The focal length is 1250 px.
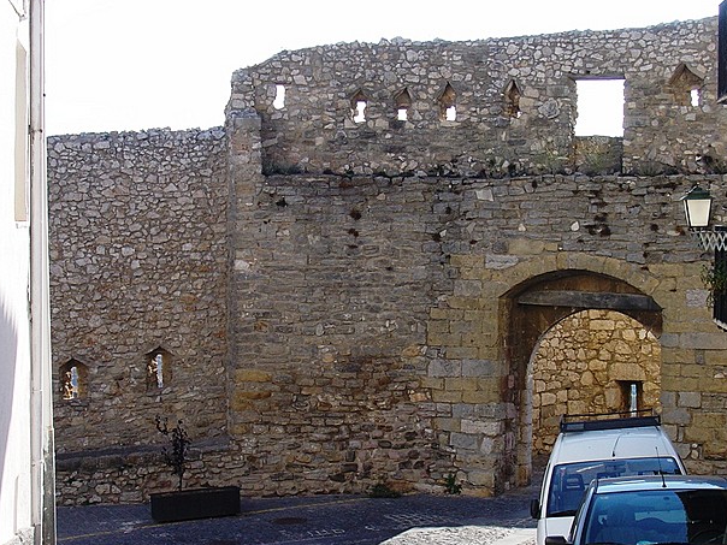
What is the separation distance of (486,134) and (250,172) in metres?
3.24

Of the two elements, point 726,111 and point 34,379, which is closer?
point 34,379

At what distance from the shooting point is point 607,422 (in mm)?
12790

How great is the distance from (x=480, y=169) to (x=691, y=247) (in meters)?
2.97

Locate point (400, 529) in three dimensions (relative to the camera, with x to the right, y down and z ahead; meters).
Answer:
(0.45, 3.13, 15.16)

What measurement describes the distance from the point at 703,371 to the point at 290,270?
5.60 metres

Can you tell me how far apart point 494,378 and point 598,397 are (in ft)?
17.6

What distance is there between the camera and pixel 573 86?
54.2ft

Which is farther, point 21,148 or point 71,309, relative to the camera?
point 71,309

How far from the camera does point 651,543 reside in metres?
8.53

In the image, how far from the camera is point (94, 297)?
56.7ft

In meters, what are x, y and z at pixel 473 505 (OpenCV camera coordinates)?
(1.44, 3.05, 16.30)

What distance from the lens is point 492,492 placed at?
1662cm

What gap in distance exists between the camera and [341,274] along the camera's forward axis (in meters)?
17.1

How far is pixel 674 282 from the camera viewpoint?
52.0ft

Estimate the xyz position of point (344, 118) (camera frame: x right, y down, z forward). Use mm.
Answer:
(-255, -2103, 17099)

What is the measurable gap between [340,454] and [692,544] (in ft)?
29.7

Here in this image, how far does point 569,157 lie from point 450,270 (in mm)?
2173

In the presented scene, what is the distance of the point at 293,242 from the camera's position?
56.1 ft

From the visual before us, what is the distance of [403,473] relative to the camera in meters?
17.0

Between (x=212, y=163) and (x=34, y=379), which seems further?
(x=212, y=163)
